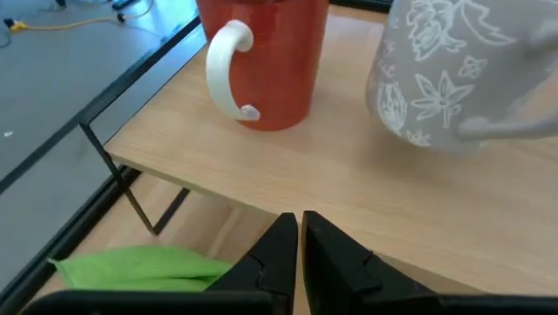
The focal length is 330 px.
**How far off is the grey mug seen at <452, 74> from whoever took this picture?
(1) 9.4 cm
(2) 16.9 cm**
(2)

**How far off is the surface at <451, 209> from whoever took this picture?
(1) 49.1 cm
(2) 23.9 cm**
(2)

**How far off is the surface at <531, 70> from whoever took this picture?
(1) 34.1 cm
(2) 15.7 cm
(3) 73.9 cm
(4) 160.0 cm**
(2)

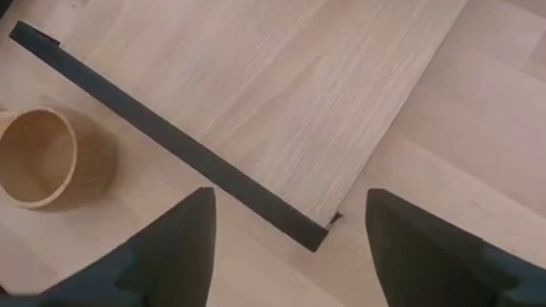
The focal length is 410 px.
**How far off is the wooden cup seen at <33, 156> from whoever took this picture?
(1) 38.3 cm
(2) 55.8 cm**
(1)

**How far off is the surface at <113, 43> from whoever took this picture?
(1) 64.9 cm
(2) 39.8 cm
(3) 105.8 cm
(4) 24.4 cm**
(4)

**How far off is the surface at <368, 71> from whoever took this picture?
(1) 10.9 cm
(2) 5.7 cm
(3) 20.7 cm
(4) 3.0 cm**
(3)

